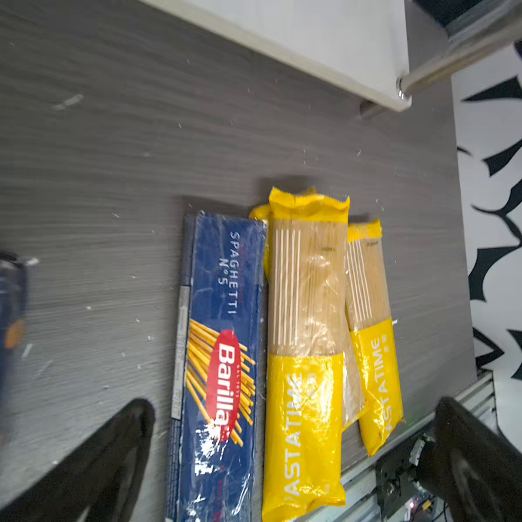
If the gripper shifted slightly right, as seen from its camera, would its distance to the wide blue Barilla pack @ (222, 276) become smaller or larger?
larger
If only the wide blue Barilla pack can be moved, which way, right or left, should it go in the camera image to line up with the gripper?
right
